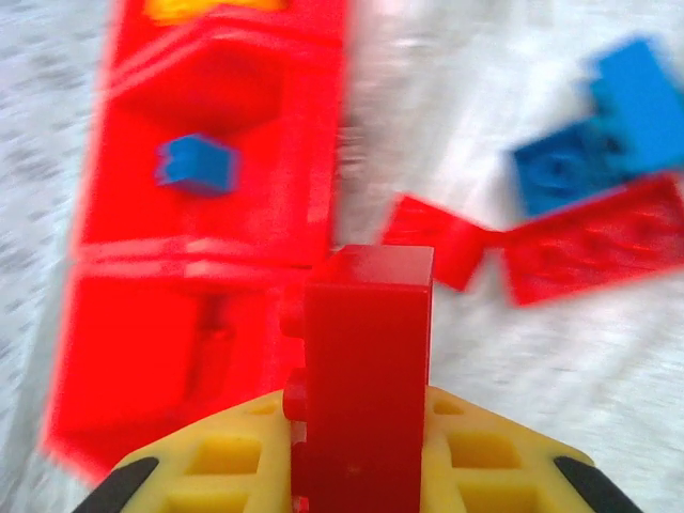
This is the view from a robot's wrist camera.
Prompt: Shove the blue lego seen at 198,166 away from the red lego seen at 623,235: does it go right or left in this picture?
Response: left

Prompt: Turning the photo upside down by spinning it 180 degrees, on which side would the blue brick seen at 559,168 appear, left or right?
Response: left

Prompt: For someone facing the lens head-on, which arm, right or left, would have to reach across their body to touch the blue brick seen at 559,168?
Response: right

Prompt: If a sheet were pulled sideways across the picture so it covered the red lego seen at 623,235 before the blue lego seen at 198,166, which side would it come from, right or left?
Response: right

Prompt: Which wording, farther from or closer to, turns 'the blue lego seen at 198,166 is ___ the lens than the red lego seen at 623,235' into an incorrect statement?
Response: closer to

